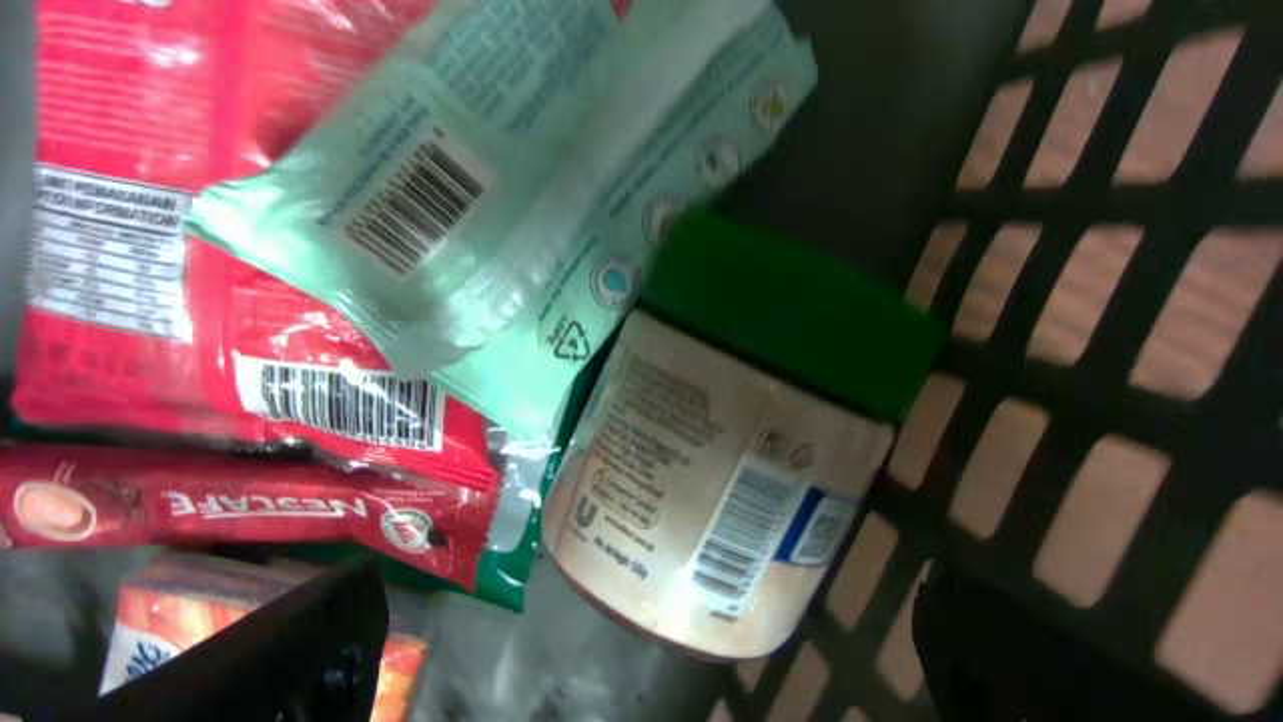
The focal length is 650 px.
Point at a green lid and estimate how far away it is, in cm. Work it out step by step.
Location: (746, 289)
Opposite edges: (661, 253), (928, 372)
Size in the image = sqrt((928 - 661)**2 + (372 - 253)**2) = 292 px
Actual size ~ 6.2 cm
Distance from the camera = focal length * actual size / size in the image = 650 * 6.2 / 292 = 13.8 cm
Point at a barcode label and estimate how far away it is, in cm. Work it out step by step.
Location: (371, 408)
Opposite edges: (239, 389), (442, 416)
Size in the image = sqrt((442 - 239)**2 + (416 - 389)**2) = 205 px
Actual size ~ 4.6 cm
Distance from the camera = focal length * actual size / size in the image = 650 * 4.6 / 205 = 14.6 cm
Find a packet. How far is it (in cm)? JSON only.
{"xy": [466, 209], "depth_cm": 13.4}
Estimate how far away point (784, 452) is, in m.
0.129
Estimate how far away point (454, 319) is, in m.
0.140
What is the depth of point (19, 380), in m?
0.151
